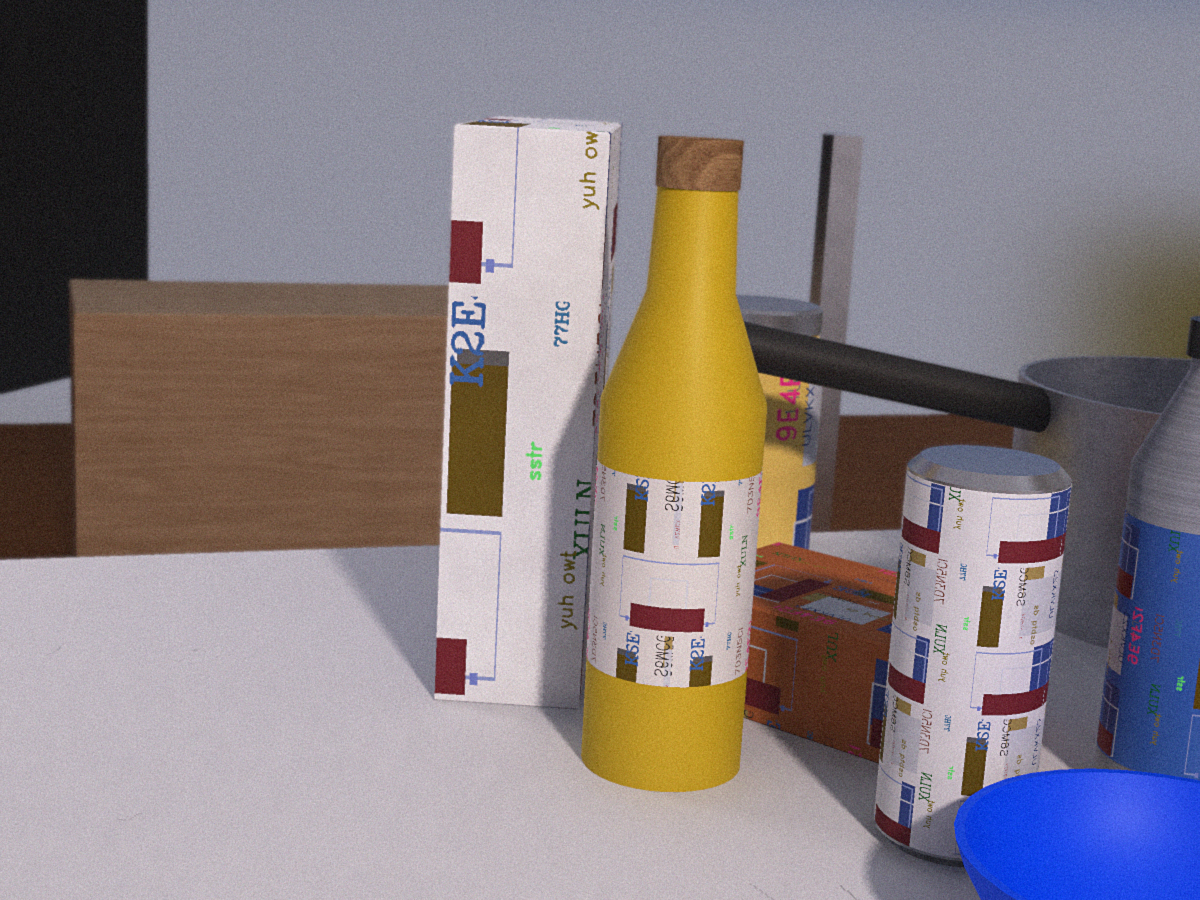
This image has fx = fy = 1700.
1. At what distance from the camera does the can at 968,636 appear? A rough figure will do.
About 55 centimetres from the camera.
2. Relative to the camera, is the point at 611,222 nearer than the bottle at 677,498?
no
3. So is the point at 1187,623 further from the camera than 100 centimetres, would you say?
no
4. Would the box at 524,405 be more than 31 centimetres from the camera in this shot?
yes
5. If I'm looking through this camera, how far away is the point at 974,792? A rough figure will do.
Maybe 56 centimetres.
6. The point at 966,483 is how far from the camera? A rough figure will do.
The camera is 54 centimetres from the point at 966,483.
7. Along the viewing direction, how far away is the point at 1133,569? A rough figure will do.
Looks like 61 centimetres.
